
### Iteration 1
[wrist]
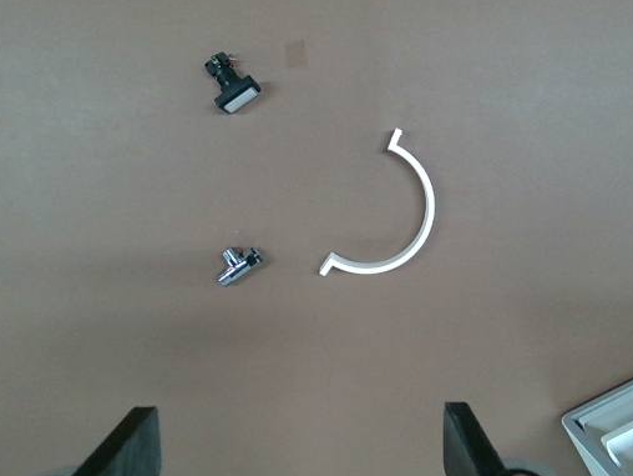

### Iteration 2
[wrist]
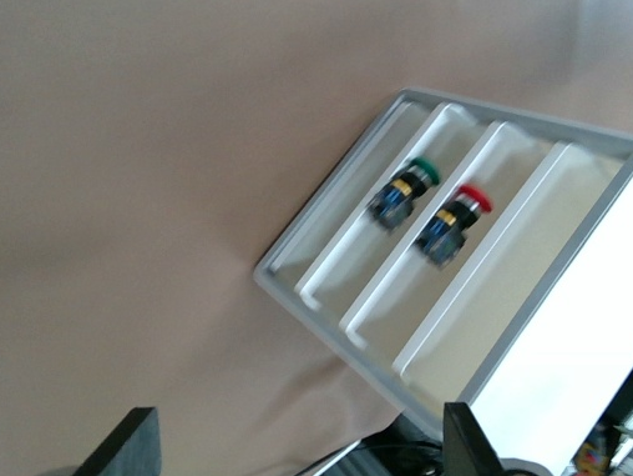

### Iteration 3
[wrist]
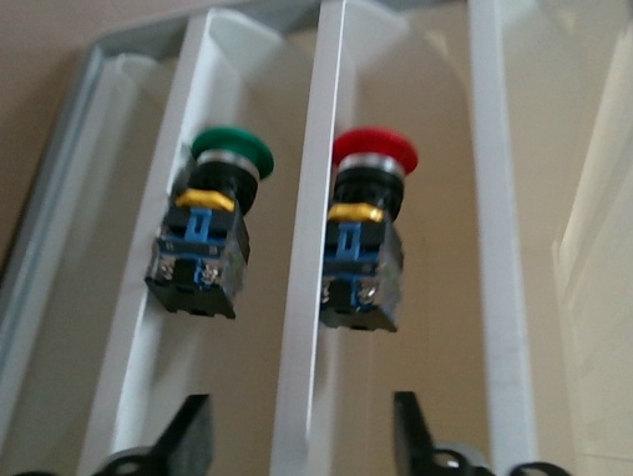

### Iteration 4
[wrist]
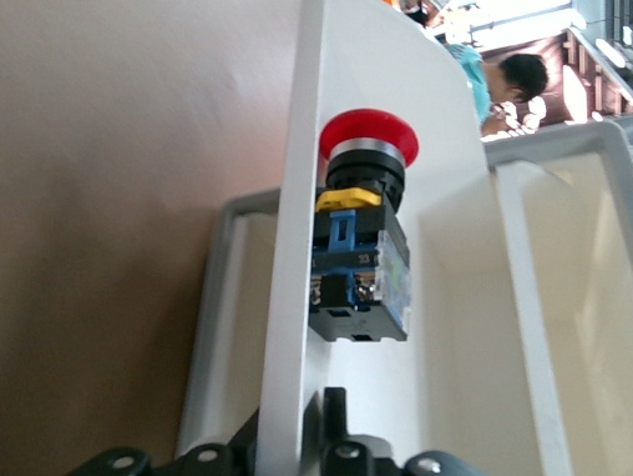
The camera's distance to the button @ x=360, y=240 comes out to 159 mm.
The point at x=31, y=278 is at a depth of 231 mm.
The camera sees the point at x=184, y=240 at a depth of 343 mm.
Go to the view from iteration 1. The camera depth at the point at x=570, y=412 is 605 mm.
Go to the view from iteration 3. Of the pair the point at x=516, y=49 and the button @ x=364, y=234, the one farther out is the point at x=516, y=49.
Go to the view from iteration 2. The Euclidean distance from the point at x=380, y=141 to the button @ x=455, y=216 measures 149 mm.
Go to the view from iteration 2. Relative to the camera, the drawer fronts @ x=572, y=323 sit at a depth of 400 mm.
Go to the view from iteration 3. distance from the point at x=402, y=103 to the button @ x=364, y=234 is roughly 96 mm
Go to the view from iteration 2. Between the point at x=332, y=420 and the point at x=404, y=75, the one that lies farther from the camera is the point at x=332, y=420.
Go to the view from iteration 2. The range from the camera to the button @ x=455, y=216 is 443 mm.
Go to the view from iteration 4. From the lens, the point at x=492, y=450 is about 272 mm away.
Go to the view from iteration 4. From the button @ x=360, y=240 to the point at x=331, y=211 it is 15 mm.
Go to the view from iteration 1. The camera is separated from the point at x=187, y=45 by 572 mm.
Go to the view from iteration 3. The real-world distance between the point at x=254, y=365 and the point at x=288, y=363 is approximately 46 mm.
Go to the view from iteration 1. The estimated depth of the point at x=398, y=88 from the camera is 563 mm.
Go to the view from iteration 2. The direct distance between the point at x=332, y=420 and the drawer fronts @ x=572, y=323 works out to 466 mm.
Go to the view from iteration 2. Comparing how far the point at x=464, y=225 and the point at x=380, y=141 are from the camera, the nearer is the point at x=464, y=225.
